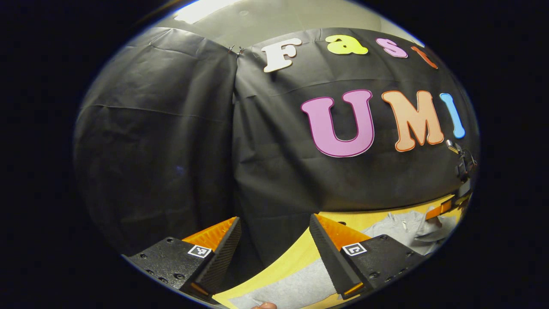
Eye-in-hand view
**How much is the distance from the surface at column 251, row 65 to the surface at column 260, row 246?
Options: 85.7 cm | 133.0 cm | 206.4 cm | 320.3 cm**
133.0 cm

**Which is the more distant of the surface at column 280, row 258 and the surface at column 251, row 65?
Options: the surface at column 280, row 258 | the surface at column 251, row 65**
the surface at column 251, row 65

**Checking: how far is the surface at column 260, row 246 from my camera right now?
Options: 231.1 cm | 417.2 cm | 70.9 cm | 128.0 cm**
70.9 cm

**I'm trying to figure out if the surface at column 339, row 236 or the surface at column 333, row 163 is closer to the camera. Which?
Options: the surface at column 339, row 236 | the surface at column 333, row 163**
the surface at column 339, row 236

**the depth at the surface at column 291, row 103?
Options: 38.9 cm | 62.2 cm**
62.2 cm

